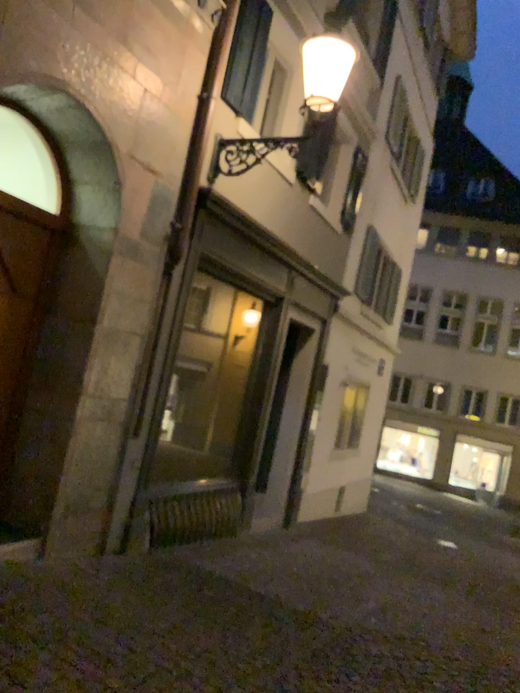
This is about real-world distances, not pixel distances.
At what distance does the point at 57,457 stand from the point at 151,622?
1.38 m

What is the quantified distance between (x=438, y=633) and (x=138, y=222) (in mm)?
4035

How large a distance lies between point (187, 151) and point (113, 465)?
264 cm

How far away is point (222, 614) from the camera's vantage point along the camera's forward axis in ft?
13.0

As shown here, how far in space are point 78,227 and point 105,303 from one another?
24.9 inches

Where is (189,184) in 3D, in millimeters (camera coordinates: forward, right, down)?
(4910, -586, -1307)

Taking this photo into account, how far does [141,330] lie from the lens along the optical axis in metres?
4.73

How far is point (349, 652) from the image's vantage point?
3943mm

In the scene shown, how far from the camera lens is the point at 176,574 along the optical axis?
455cm

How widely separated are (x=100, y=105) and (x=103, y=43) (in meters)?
0.40

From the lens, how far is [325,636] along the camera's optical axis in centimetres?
412

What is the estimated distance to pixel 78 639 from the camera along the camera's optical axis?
303 centimetres

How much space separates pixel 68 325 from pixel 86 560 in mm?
1727

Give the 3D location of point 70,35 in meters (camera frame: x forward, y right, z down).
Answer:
(3.67, -1.19, -1.91)

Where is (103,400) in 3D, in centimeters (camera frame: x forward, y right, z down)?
(444, -119, 47)

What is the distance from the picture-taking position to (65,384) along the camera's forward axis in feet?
14.0

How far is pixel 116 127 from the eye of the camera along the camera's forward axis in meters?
4.15

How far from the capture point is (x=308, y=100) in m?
4.84
